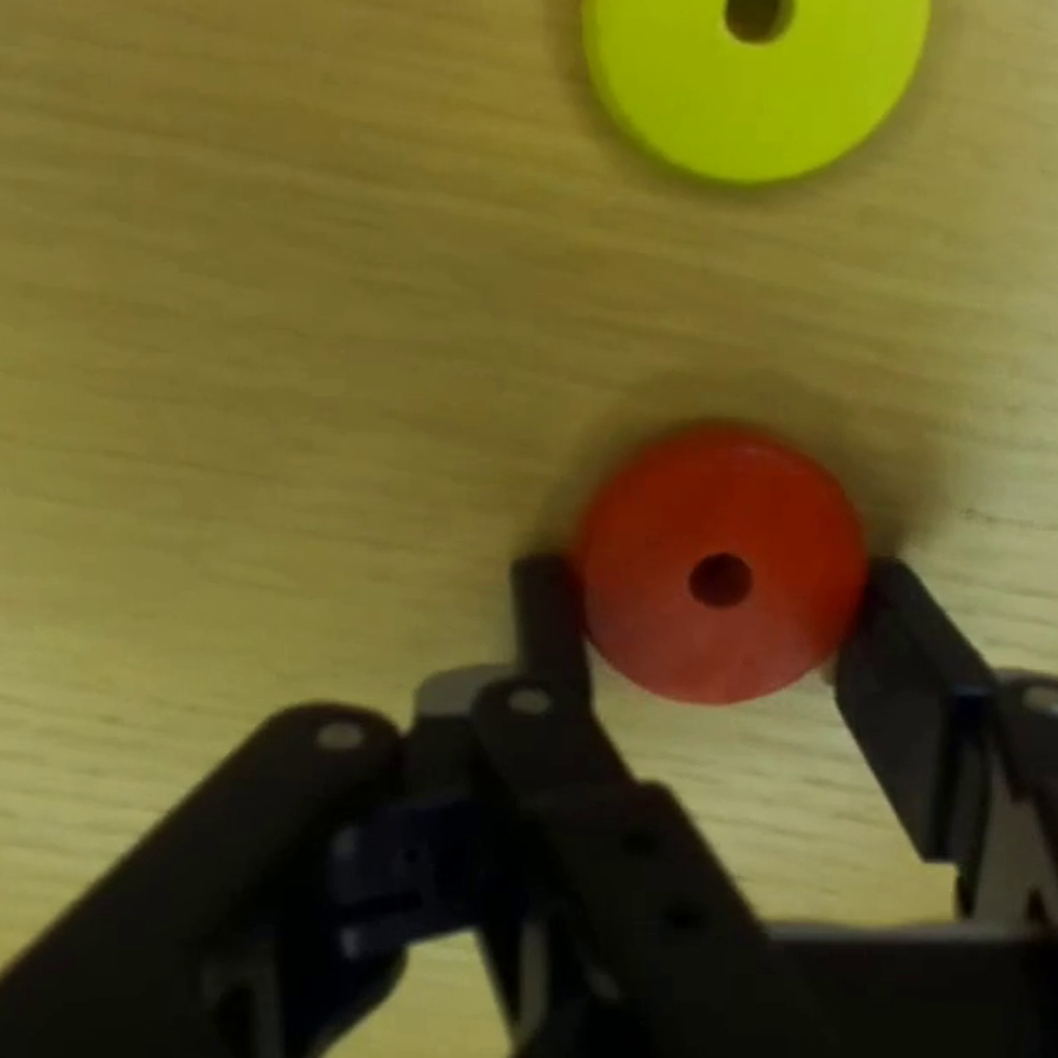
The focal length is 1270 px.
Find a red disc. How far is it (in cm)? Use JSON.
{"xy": [722, 562], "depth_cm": 16.2}
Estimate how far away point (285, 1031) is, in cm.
10.5
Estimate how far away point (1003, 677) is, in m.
0.133
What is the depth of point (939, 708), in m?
0.133
